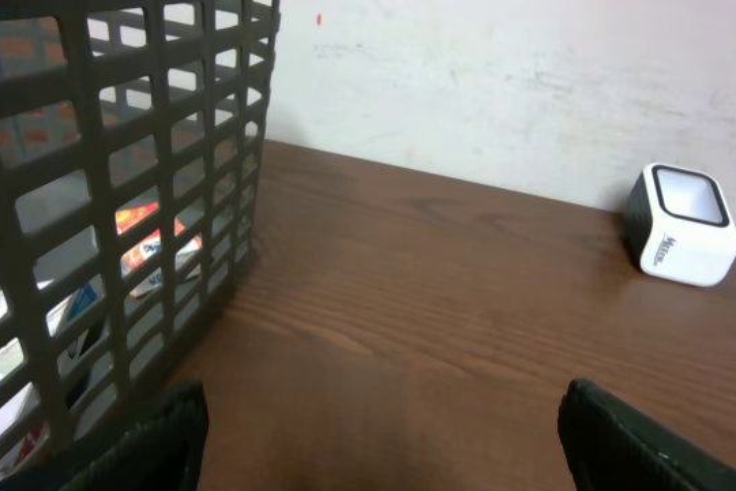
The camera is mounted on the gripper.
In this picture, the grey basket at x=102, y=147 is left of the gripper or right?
left
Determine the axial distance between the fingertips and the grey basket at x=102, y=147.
6.7 cm
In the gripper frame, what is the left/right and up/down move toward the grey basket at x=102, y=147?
8.7 cm to the left / 3.9 cm up
